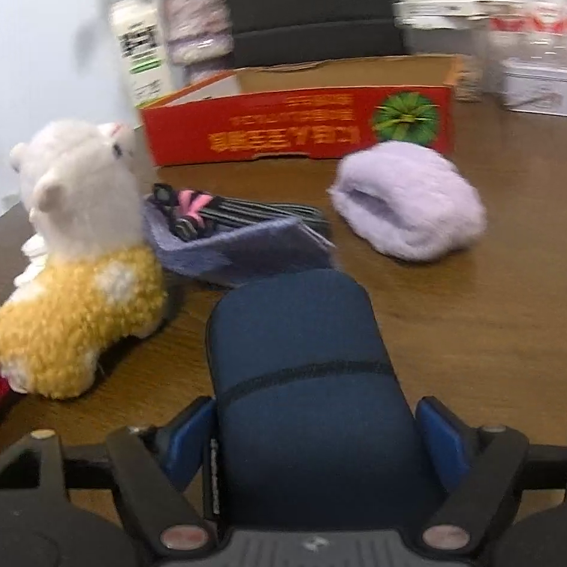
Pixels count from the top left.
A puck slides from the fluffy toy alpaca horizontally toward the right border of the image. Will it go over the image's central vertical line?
Yes
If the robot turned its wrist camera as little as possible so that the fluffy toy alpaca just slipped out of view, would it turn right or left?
Right
